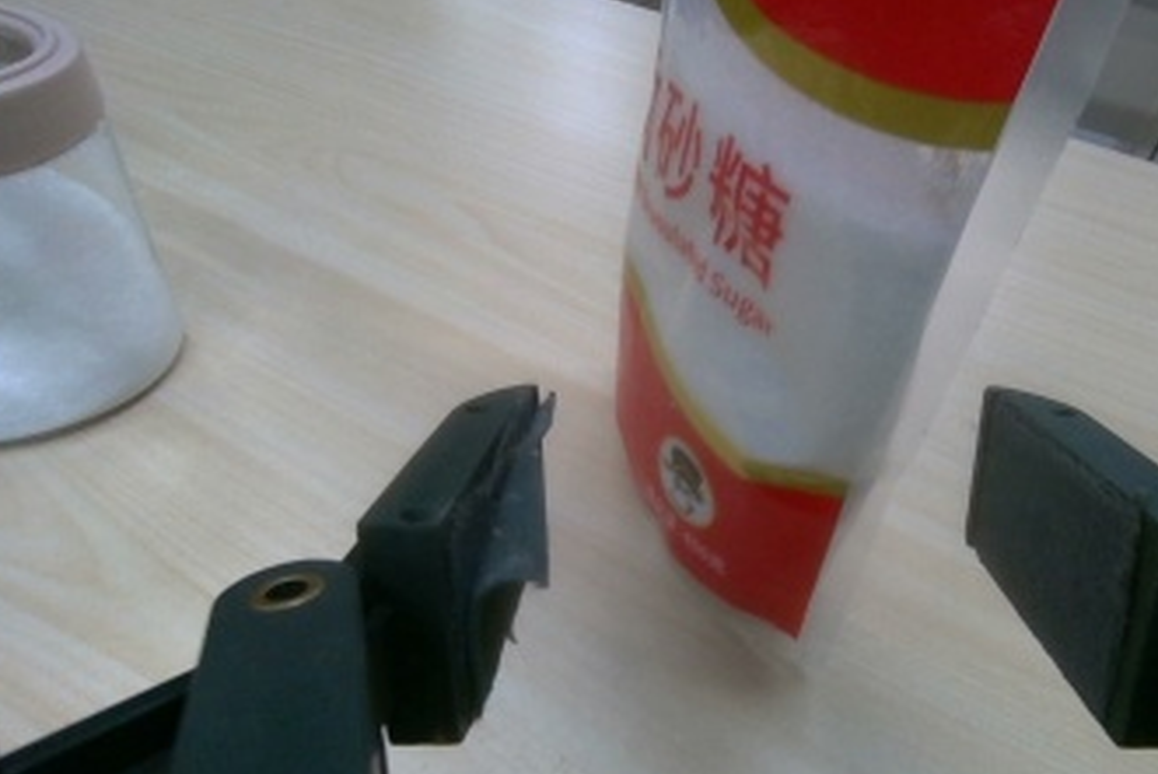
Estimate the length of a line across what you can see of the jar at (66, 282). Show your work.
True span ~ 10.5 cm
Endpoints: (66, 29), (66, 429)
Span in the image = 429 - 29 = 400 px
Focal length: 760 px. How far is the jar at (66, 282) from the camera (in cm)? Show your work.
Depth = focal length * true span / span in the image = 760 * 10.5 / 400 = 19.9 cm
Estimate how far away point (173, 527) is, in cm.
19.6
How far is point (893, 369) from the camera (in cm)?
13.1
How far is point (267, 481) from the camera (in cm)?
21.0
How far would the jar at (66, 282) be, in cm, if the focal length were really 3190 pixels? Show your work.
Depth = focal length * true span / span in the image = 3190 * 10.5 / 400 = 83.7 cm
